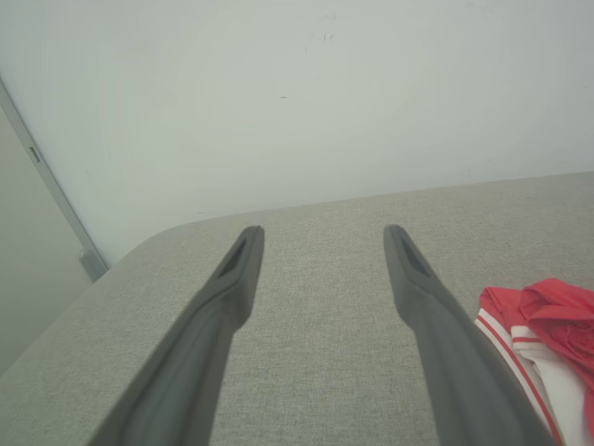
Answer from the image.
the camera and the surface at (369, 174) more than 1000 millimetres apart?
Nope
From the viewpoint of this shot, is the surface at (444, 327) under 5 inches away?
Yep
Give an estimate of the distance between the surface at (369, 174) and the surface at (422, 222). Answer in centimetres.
Around 31.8 centimetres, point to point.
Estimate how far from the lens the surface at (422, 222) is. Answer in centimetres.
Looks like 36.8 centimetres.
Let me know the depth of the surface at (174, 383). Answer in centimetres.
Roughly 6.5 centimetres from the viewpoint.
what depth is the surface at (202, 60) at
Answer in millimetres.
The surface at (202, 60) sits about 614 millimetres away.
